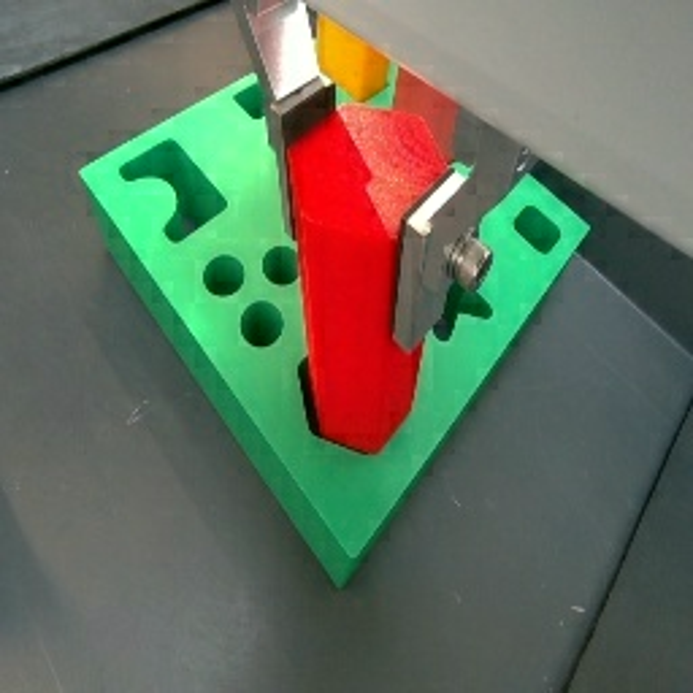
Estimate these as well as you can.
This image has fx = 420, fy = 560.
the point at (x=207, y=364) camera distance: 214 mm
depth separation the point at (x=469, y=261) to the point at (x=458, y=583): 115 mm
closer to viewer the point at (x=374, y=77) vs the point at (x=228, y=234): the point at (x=228, y=234)
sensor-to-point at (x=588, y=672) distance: 203 mm
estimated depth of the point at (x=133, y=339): 262 mm
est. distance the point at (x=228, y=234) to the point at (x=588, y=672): 251 mm
